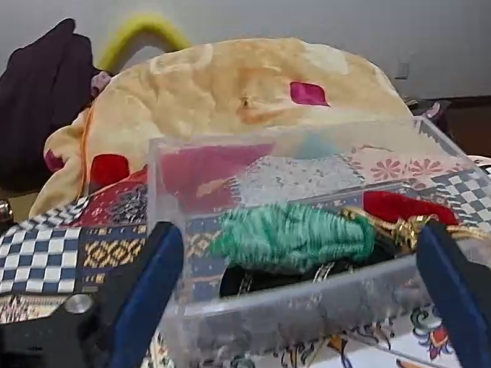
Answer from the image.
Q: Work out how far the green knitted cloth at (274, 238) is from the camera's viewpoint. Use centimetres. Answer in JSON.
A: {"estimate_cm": 22.3}
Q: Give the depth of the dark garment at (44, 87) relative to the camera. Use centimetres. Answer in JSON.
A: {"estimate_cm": 68.7}
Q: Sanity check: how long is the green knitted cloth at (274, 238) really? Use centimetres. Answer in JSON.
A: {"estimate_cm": 9.7}
